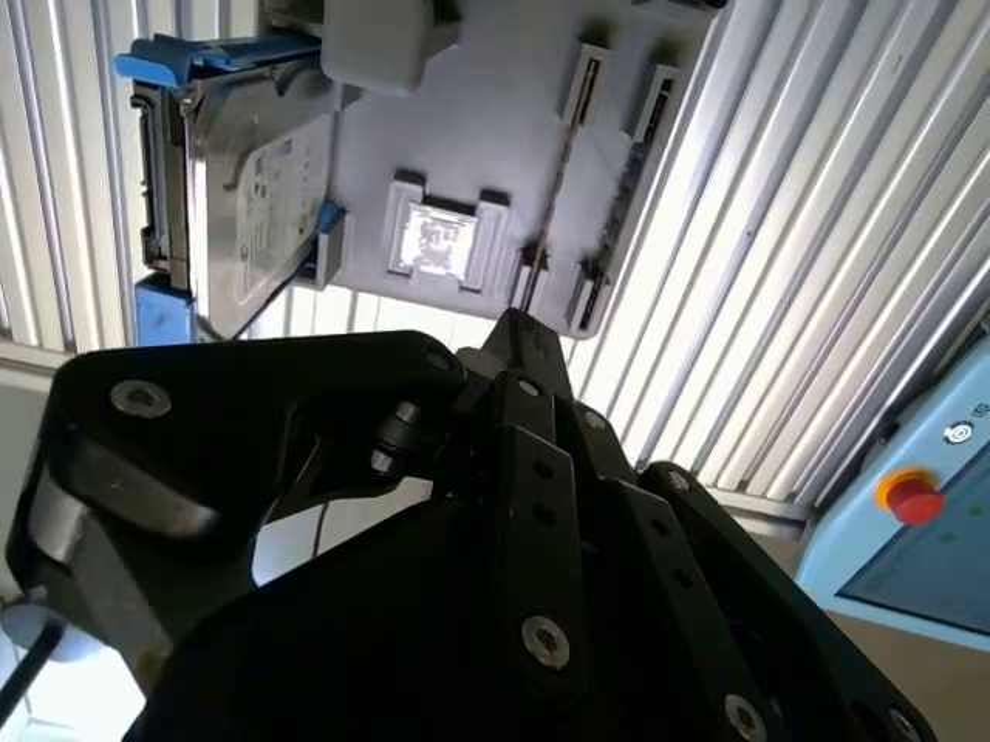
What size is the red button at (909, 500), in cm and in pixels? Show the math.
Real span ≈ 3.5 cm
Edge pixels: (898, 471), (918, 524)
Span in the image = √((918 - 898)² + (524 - 471)²) = 57 px
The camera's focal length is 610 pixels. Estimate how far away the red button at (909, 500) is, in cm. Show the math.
Depth = focal length × real span / span in the image = 610 × 3.5 / 57 = 37.5 cm
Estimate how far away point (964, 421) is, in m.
0.36
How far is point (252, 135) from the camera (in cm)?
21.7
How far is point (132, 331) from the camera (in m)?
0.39
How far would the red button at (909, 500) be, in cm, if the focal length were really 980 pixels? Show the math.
Depth = focal length × real span / span in the image = 980 × 3.5 / 57 = 60.2 cm
